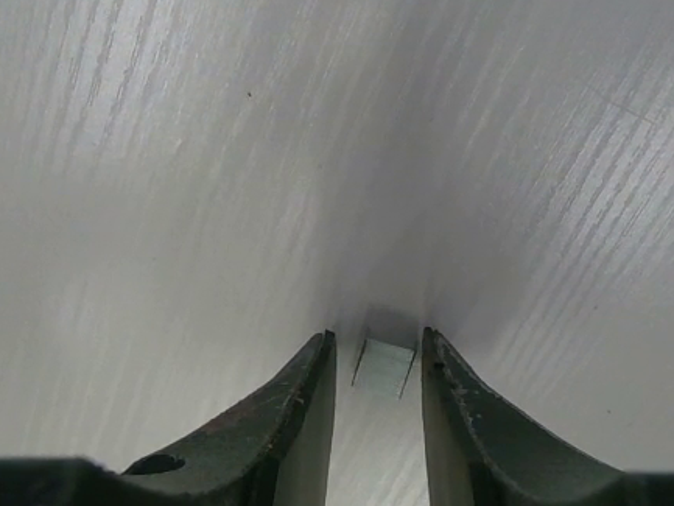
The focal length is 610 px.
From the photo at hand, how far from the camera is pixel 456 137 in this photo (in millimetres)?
127

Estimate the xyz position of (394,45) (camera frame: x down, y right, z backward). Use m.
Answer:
(-0.041, 0.012, -0.122)

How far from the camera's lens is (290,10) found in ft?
0.403

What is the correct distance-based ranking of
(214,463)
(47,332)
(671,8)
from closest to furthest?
(214,463), (671,8), (47,332)

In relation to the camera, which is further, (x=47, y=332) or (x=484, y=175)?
(x=47, y=332)

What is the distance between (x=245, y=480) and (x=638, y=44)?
106mm

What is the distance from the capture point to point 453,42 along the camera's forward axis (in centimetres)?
12.0

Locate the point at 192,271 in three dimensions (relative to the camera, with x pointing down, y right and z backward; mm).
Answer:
(5, -34, -150)

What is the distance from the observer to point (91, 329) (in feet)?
0.529

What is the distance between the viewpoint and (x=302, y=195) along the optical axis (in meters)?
0.138

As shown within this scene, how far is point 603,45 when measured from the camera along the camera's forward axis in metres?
0.116

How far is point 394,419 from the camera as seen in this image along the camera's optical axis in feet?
0.518

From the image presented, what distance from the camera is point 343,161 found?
133 mm

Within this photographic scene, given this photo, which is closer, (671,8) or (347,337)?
(671,8)

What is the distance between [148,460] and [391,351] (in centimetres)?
8.0

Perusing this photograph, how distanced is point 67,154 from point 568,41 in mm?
111

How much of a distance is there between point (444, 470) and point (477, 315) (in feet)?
0.188

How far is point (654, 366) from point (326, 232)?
8.5 cm

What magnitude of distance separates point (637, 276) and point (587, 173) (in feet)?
0.090

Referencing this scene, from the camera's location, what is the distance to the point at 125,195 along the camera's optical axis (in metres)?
0.145

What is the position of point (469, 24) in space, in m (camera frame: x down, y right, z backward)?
(-0.045, 0.026, -0.118)

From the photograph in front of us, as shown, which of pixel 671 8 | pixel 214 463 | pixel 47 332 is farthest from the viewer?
pixel 47 332
